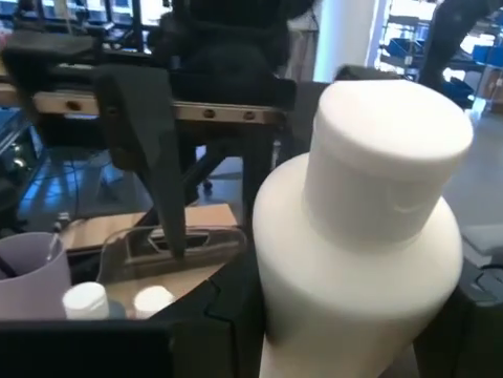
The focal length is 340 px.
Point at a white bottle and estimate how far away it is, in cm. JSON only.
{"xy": [358, 245], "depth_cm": 6.9}
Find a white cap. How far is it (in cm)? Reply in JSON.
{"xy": [84, 299], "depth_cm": 24.6}
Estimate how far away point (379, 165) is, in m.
0.056
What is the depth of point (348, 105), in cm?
6.3
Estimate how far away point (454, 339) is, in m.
0.077
